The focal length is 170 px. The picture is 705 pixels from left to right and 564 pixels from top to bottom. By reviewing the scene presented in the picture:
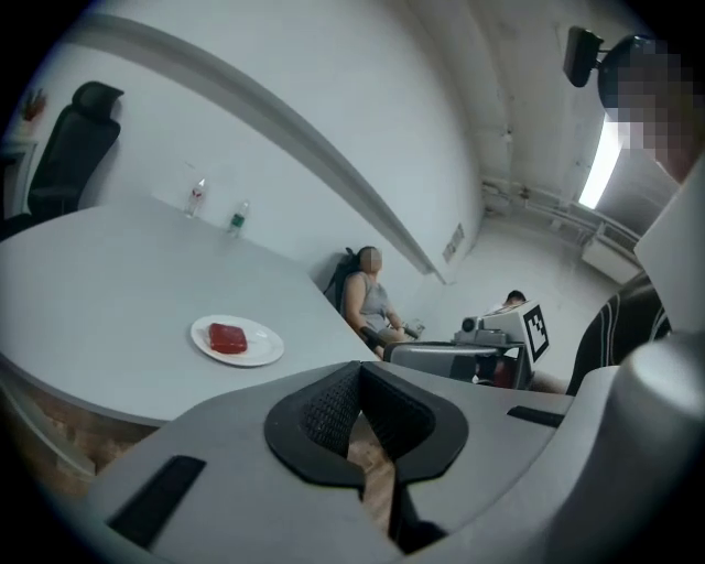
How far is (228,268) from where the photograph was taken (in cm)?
48.2

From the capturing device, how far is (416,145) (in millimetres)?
1120

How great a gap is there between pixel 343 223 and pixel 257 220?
0.632m

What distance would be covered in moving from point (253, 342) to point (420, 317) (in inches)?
117.00

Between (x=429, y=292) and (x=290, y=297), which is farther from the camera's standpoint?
(x=429, y=292)

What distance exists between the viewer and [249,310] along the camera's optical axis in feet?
1.233

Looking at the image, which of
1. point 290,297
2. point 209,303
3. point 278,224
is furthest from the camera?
point 278,224

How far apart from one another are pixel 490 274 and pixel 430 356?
318.9 centimetres

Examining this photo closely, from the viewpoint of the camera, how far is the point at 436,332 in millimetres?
2660

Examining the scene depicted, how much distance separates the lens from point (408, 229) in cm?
150.9

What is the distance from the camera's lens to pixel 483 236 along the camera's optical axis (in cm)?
264.5

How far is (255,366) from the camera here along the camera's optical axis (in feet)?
0.815

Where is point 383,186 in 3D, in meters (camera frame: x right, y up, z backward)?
(0.210, 0.714, -1.138)

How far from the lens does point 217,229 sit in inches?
28.31

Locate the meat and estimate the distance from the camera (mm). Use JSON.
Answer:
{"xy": [227, 338], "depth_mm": 232}

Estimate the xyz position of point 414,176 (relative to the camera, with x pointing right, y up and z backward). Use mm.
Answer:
(513, 916, -1264)

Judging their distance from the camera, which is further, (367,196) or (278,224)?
(367,196)

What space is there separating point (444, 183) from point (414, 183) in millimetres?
552
